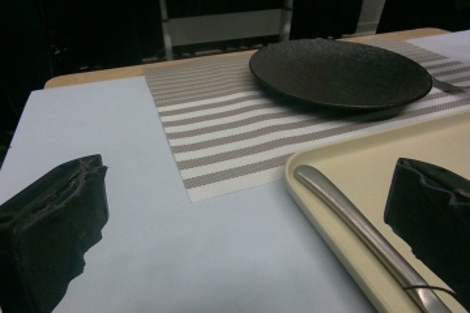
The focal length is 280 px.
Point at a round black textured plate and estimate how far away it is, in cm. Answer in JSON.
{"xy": [333, 73], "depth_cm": 36.5}
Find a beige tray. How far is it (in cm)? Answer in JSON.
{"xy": [451, 141], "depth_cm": 25.6}
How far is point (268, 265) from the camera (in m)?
0.17
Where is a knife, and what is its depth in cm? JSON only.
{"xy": [411, 283], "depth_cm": 15.2}
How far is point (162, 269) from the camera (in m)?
0.17
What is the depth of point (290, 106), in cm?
31.6
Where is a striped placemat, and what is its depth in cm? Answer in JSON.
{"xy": [236, 127], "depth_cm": 28.4}
